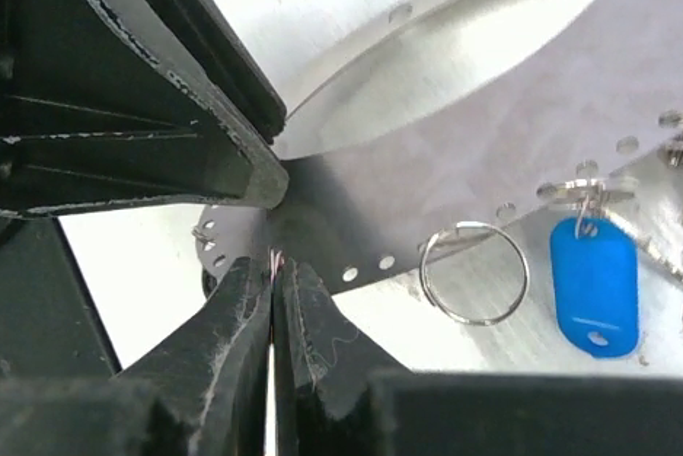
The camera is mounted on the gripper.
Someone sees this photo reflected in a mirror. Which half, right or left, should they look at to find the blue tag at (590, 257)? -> left
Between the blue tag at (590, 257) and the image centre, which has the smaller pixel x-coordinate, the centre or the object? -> the centre
